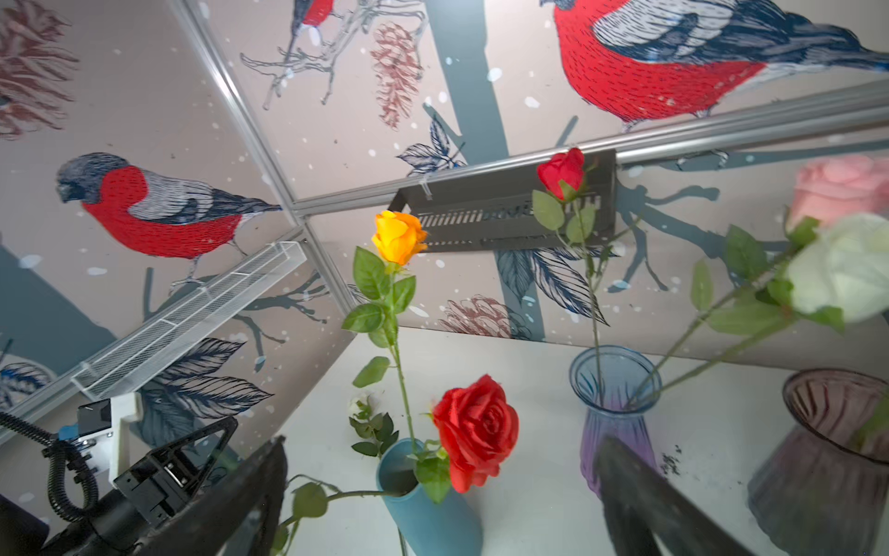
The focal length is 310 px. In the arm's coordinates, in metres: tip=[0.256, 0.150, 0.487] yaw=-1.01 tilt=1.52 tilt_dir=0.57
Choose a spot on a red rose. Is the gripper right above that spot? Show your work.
Red rose: pixel (477, 421)
Going straight down, the gripper lands: below the picture
Error right in the picture: about -0.010 m
Error up in the picture: about 0.110 m
Picture right, in the arm's axes = (cos(yaw), sin(yaw)) = (cos(-1.01), sin(-1.01)) = (0.532, -0.847)
Picture up, in the arm's axes = (-sin(yaw), cos(yaw)) = (0.847, 0.532)
Move = error right * picture right + error up * picture up = -0.010 * (0.532, -0.847) + 0.110 * (0.847, 0.532) = (0.088, 0.067) m
New position = tip + move = (0.256, 0.150) + (0.088, 0.067) = (0.344, 0.217) m
Distance to move = sqrt(0.088^2 + 0.067^2) = 0.111 m
Lined up (within 0.02 m)? 0.111 >= 0.02, so no
